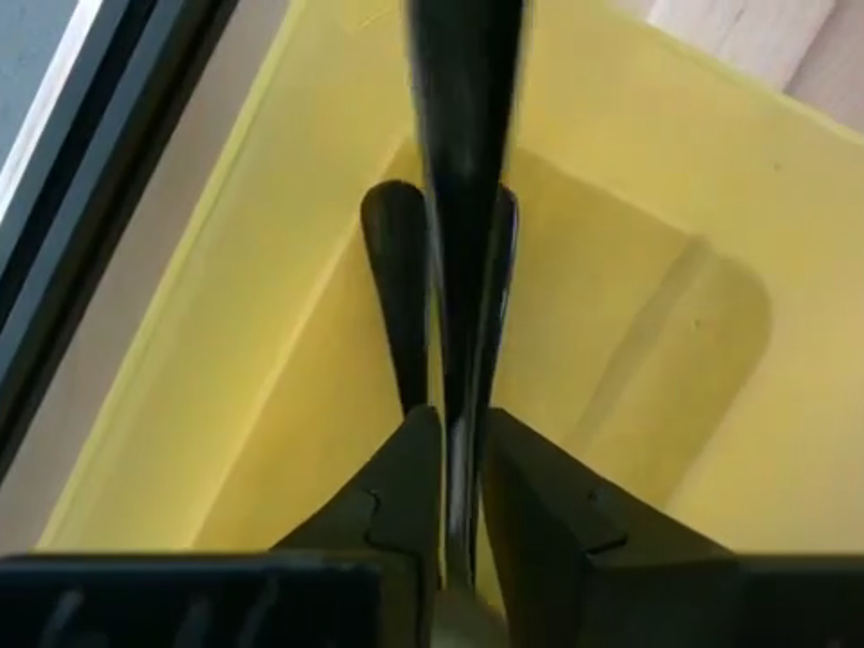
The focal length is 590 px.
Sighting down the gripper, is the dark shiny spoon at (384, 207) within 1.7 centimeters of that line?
No.
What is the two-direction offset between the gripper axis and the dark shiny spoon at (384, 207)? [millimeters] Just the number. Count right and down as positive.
[-16, -34]
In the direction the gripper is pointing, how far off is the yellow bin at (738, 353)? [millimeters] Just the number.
41
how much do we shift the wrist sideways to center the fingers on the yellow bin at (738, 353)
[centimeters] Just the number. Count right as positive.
7.4
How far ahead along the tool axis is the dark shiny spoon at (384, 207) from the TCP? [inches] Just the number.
2.0
